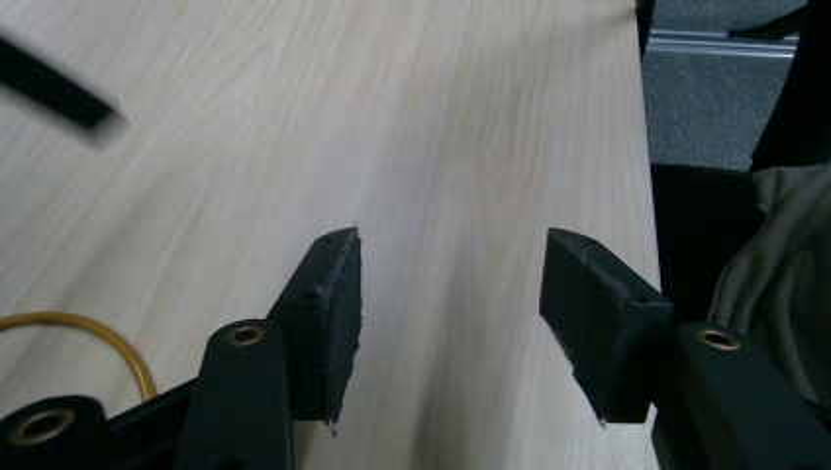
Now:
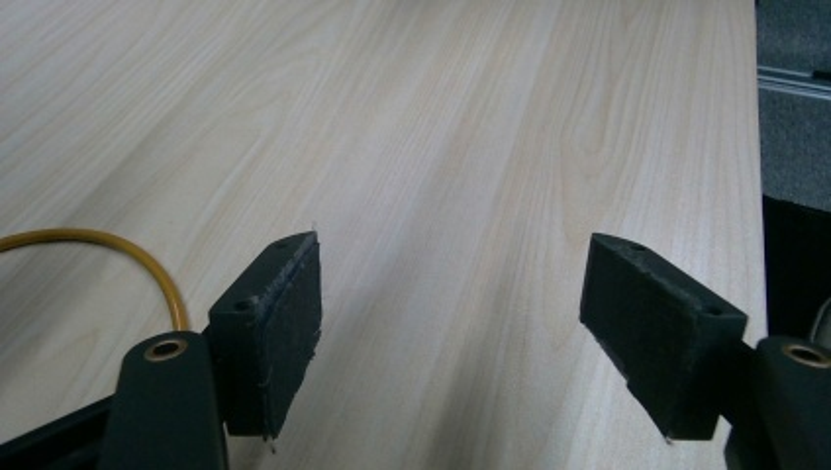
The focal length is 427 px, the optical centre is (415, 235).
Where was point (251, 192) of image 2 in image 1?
[197, 250]
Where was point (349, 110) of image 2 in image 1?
[280, 156]
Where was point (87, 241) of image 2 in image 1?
[42, 323]
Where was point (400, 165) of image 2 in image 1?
[333, 204]
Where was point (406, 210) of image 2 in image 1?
hidden
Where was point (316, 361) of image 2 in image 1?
hidden
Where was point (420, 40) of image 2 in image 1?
[339, 77]
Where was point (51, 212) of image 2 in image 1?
[1, 299]
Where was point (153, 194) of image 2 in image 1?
[102, 266]
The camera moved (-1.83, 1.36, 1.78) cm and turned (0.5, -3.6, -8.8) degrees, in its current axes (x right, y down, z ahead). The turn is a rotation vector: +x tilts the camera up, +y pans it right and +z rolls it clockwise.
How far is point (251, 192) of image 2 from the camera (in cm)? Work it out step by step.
In image 1: (197, 250)
Lens distortion: small
Corrected for the turn = (197, 250) rotated by (-0.5, 3.6, 8.8) degrees = (230, 223)
Disparity in y = 223 - 192 = 31 px
Pixels from centre = 223 - 235 = -12 px
Depth = (focal length * move down - pixels from centre * move ahead) / disparity = (427 * 1.36 - (-12) * 1.78) / 31 = (580.72 - (-21.36)) / 31 = 602.08 / 31 = 19.4 cm
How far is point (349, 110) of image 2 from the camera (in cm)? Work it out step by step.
In image 1: (280, 156)
Lens distortion: small
Corrected for the turn = (280, 156) rotated by (-0.5, 3.6, 8.8) degrees = (322, 144)
Disparity in y = 144 - 110 = 34 px
Pixels from centre = 144 - 235 = -91 px
Depth = (focal length * move down - pixels from centre * move ahead) / disparity = (427 * 1.36 - (-91) * 1.78) / 34 = (580.72 - (-161.98)) / 34 = 742.7 / 34 = 21.8 cm
